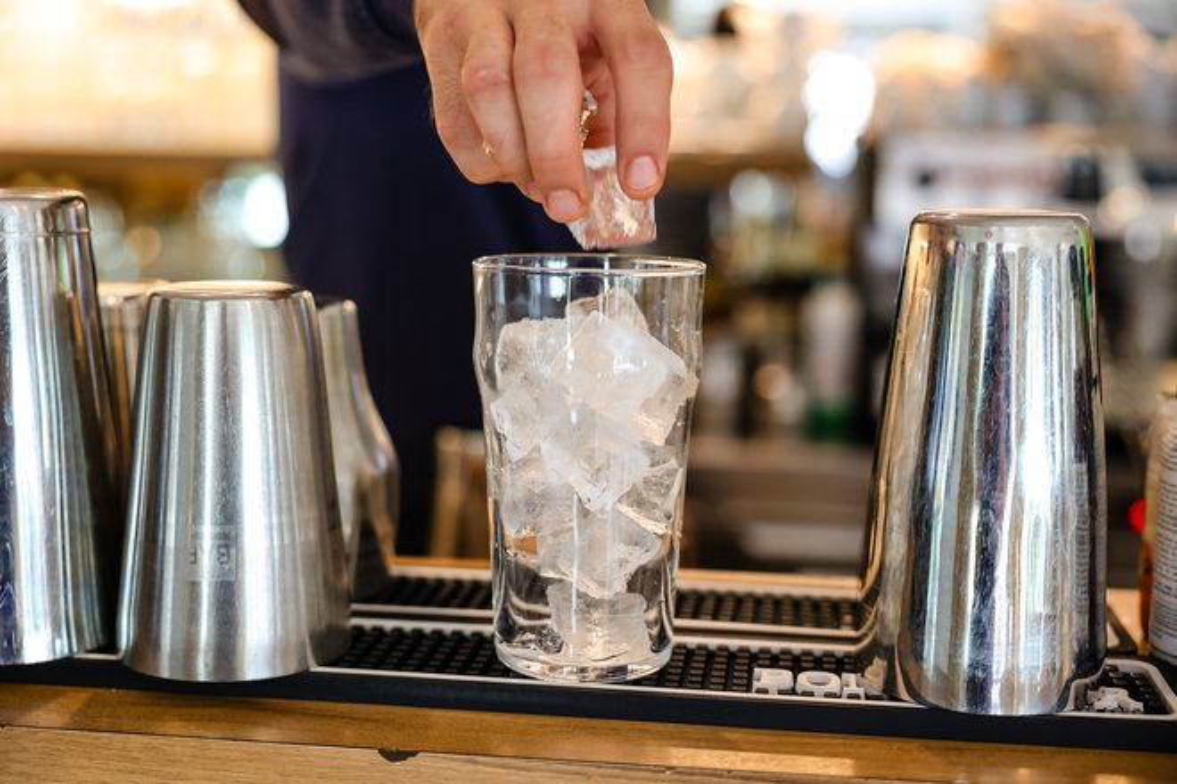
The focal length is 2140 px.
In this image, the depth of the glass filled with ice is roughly 75.8 centimetres.
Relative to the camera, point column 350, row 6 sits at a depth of 109.6 centimetres.
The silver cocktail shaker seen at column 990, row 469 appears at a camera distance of 75.0 centimetres.
